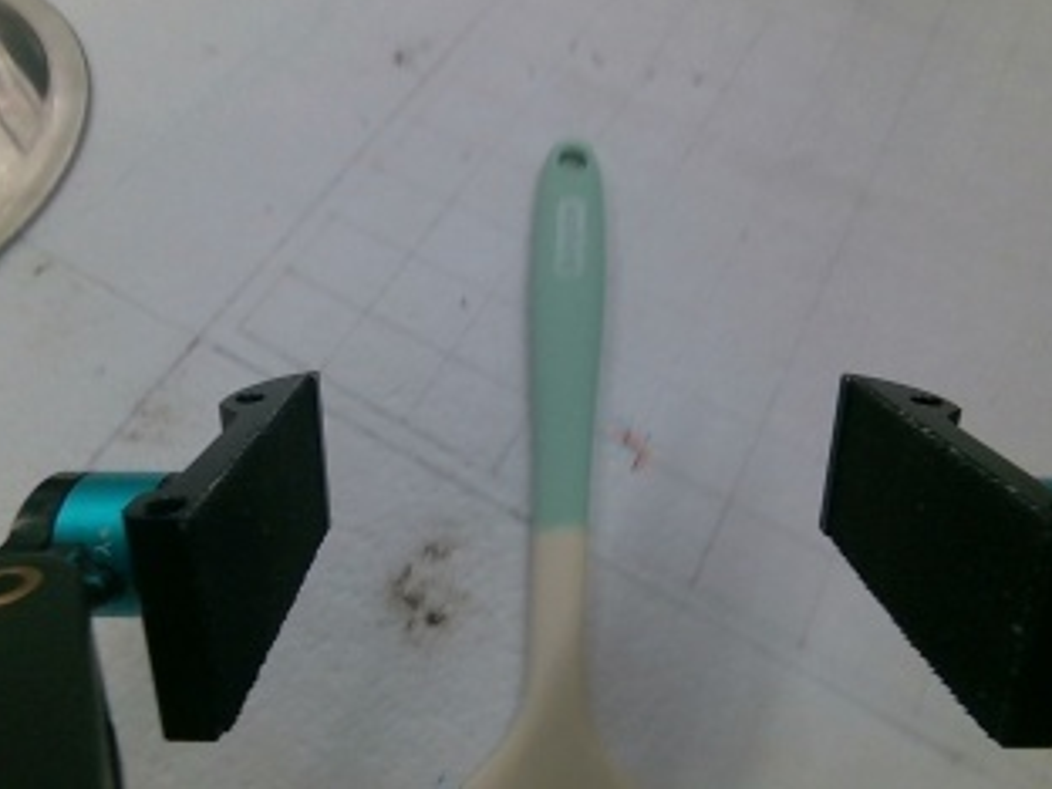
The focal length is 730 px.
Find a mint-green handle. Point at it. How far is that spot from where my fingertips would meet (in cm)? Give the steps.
Where the fingertips would meet: pixel (568, 432), depth ~ 11.4 cm
Mint-green handle: pixel (568, 230), depth ~ 19.1 cm
Forward = object depth - fingertip depth = 19.1 - 11.4 = 7.7 cm
Right of the fingertips ~ 0.7 cm
Down from the fingertips ~ -4.7 cm
Distance = sqrt(forward**2 + right**2 + down**2) = sqrt(7.7**2 + 0.7**2 + (-4.7)**2) = 9.0 cm
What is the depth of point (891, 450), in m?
0.09
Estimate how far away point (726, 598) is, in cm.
15.0
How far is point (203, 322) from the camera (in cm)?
17.6
